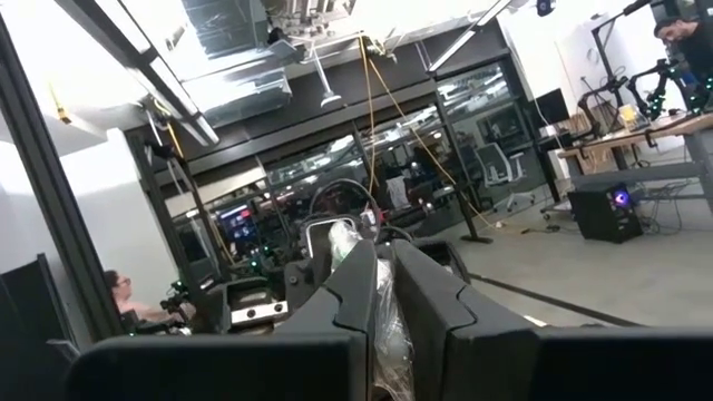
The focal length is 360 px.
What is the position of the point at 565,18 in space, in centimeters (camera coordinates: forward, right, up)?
(394.8, 231.9, 197.4)

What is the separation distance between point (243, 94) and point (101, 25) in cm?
244.6

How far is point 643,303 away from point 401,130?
10.945 ft

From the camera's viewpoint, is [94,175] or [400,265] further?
[94,175]

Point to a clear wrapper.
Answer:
(383, 323)

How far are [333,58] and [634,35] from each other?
3.16 meters

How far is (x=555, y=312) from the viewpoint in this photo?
243.9cm

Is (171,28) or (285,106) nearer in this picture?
(171,28)

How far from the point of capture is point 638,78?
10.144 ft

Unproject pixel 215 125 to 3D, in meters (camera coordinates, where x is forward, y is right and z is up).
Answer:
(4.624, -1.776, 0.927)

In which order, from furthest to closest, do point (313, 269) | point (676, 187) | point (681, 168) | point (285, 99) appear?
point (285, 99)
point (676, 187)
point (681, 168)
point (313, 269)

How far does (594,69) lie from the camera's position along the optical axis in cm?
378.0

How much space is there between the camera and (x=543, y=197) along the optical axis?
5.04 m

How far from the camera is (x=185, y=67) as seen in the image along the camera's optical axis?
131.59 inches

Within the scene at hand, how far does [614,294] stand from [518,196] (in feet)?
9.15

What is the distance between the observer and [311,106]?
4.83 metres

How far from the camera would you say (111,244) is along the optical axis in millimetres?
3252

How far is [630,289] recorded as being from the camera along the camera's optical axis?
2355 millimetres
